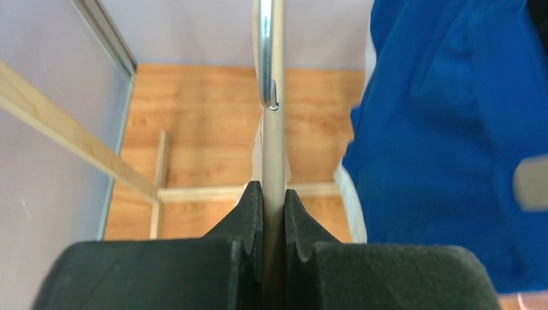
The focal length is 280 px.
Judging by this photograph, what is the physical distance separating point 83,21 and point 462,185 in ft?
1.991

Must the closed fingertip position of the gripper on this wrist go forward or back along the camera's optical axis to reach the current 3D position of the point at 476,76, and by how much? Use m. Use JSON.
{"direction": "forward", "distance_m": 0.028}

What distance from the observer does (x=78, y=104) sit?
18.59 inches

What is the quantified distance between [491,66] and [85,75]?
1.901 feet

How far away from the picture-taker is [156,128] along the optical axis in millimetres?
581

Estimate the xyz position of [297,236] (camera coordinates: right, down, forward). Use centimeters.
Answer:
(0.5, 2.3, 8.2)

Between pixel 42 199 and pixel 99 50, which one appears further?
pixel 99 50

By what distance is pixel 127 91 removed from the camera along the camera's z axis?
61.3cm

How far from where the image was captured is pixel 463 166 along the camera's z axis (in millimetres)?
189

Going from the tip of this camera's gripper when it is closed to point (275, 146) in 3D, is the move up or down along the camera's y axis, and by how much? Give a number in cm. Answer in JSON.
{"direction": "up", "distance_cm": 2.4}

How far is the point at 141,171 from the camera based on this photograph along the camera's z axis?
54.5 centimetres

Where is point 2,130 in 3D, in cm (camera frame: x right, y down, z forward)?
(-33.5, -3.4, 33.6)

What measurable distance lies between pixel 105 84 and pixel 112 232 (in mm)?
288

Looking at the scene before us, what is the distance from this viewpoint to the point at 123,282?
0.104 ft

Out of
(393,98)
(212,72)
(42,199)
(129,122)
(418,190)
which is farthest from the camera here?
(212,72)

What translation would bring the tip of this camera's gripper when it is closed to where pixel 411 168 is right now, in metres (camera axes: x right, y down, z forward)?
(0.110, -0.009, 0.080)

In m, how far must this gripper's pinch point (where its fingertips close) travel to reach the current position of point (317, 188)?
0.415

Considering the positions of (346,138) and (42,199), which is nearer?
(42,199)

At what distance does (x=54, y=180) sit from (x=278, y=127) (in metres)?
0.452

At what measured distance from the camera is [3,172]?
33.8cm

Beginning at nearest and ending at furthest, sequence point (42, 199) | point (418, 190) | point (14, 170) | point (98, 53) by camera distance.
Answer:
point (418, 190)
point (14, 170)
point (42, 199)
point (98, 53)

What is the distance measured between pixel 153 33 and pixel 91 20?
0.349 feet

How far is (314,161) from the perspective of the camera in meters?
0.580

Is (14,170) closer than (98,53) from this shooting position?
Yes

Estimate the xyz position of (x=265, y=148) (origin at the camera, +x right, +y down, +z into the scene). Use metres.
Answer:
(-0.006, -0.004, 0.125)

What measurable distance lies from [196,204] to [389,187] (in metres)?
0.385

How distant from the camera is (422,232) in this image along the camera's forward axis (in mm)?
219
